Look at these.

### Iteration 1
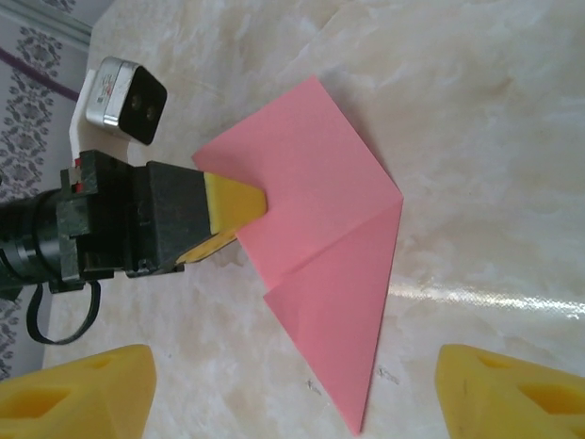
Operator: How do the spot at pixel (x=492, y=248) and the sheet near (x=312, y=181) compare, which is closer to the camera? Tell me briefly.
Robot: The spot at pixel (x=492, y=248) is the nearer one.
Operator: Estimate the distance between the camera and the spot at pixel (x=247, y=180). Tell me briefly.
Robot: The spot at pixel (x=247, y=180) sits about 22.6 cm away.

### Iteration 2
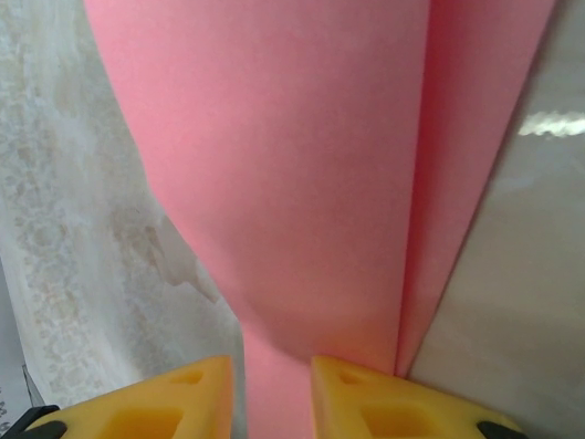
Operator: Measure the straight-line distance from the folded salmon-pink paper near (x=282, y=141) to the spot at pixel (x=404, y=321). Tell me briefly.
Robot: ~3.8 cm
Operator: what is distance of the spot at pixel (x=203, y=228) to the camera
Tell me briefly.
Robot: The spot at pixel (x=203, y=228) sits about 10.2 cm away.
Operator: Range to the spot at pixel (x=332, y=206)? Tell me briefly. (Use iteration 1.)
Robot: 21.3 cm or so.
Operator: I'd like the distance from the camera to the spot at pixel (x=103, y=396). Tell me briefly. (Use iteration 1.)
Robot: It's roughly 7.1 cm from the lens.
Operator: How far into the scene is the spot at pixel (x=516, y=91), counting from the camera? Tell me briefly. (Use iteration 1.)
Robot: Close to 17.0 cm.
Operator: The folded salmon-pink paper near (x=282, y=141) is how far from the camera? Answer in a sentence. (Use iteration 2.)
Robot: The camera is 7.8 cm from the folded salmon-pink paper near (x=282, y=141).
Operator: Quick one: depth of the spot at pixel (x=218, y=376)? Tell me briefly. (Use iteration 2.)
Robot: About 7.9 cm from the camera.
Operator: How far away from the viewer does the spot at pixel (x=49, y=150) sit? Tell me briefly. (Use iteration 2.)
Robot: I'd say 23.3 cm.
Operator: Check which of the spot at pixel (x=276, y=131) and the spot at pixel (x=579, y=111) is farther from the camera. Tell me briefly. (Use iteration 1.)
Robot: The spot at pixel (x=276, y=131) is further.
